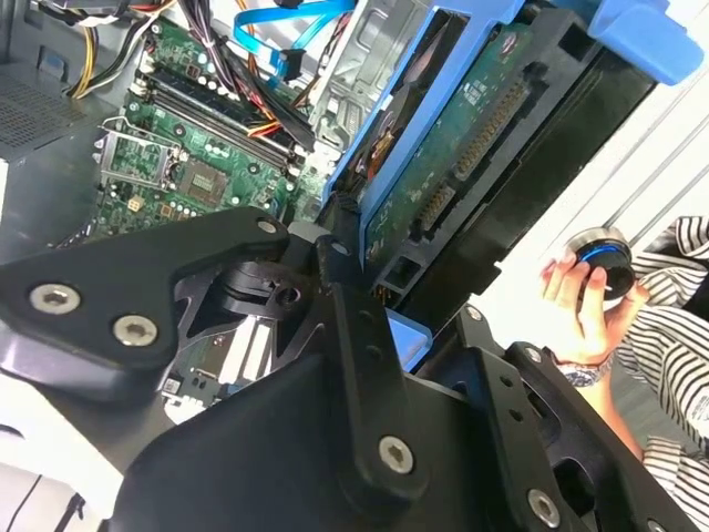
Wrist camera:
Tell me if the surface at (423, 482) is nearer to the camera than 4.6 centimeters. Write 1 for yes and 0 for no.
0
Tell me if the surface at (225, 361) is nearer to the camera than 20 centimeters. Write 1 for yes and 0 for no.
0
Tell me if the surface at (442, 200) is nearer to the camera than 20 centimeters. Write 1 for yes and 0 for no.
1
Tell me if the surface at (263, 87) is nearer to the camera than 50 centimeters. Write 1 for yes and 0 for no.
1
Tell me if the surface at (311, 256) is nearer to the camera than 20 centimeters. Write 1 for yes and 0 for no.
1
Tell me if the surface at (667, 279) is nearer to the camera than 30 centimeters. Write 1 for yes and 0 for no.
0
